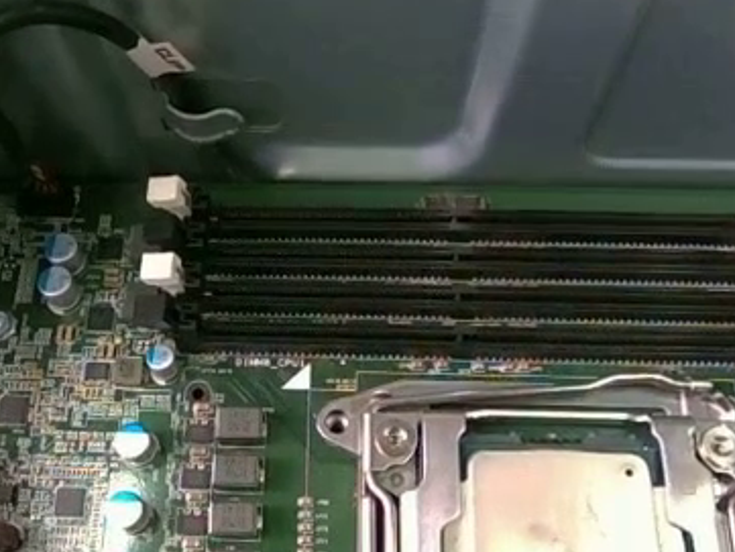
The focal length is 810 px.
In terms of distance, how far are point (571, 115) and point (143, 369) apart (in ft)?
0.369

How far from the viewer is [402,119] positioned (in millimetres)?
194

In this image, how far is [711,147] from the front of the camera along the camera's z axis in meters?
0.201

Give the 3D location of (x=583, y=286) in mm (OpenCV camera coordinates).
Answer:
(50, 3, 196)

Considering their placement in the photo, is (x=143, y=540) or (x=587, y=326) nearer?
(x=143, y=540)

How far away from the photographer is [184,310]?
0.579 feet

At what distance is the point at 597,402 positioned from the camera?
182 millimetres

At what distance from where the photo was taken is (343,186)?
0.206 m

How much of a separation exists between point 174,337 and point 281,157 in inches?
2.16

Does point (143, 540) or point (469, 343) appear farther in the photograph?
point (469, 343)

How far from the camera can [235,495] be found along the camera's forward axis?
0.169 m

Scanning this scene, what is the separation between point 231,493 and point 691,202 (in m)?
0.131

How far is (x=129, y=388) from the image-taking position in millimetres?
181

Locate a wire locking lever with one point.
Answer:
(595, 385)

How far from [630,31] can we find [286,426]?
0.350ft

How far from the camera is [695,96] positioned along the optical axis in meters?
0.184

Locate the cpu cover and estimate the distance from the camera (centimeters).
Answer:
[422,518], 16.6 centimeters

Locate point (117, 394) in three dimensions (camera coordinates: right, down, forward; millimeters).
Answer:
(-58, 27, 180)
